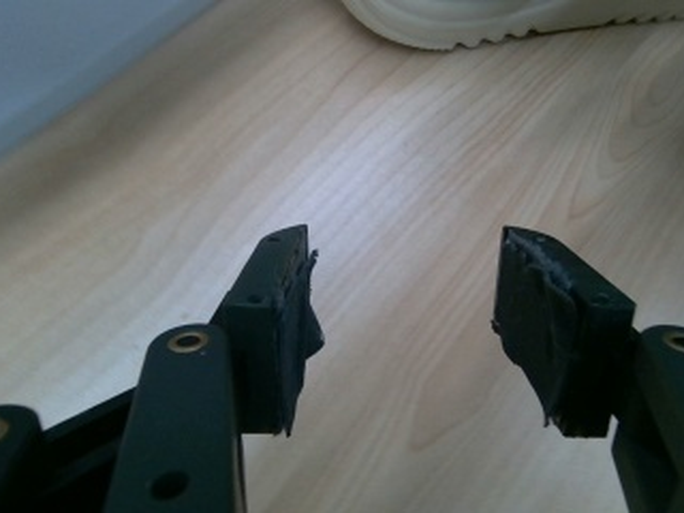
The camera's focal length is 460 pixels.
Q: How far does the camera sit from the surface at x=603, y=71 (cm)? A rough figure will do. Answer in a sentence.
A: From the viewpoint of this photo, the surface at x=603, y=71 is 25cm away.
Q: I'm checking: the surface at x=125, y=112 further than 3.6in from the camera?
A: yes
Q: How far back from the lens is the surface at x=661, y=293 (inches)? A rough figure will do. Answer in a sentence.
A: Along the camera's viewing axis, the surface at x=661, y=293 is 8in out.
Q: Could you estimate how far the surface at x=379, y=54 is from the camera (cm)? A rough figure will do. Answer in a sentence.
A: The surface at x=379, y=54 appears at a camera distance of 23cm.
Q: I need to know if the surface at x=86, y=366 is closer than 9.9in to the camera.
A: yes
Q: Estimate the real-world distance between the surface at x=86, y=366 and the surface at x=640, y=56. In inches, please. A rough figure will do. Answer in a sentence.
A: Measured in 3D, the distance from the surface at x=86, y=366 to the surface at x=640, y=56 is 13in.
